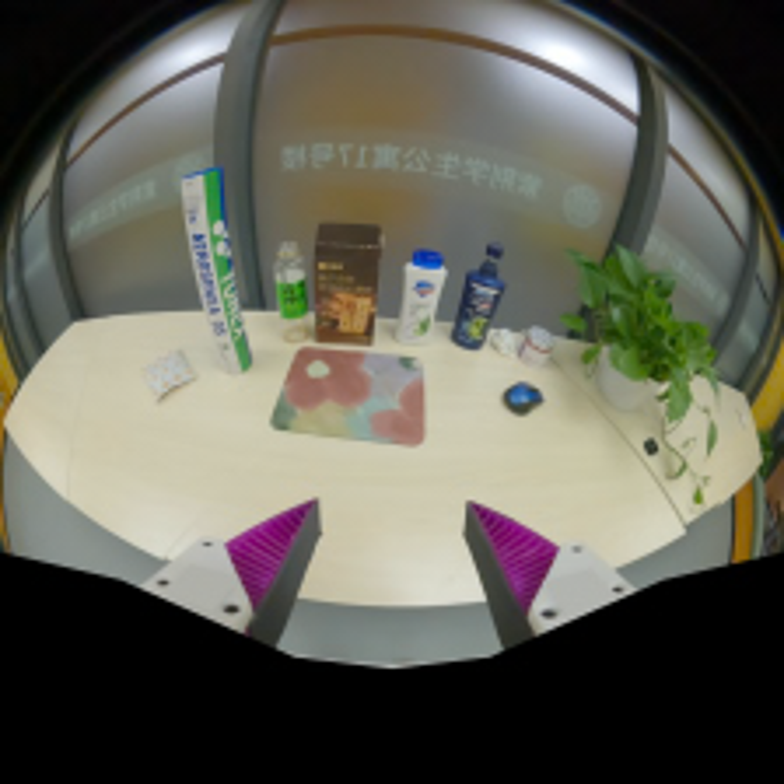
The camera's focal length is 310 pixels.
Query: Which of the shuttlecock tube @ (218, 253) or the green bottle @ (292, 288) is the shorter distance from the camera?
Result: shuttlecock tube
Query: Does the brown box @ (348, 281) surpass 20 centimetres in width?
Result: no
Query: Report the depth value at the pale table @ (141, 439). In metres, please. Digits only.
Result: 0.412
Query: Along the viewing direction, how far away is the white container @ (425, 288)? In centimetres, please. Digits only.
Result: 54.7
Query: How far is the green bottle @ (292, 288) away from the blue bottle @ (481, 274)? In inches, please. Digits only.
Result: 14.2
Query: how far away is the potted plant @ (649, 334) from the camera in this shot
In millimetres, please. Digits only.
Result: 448
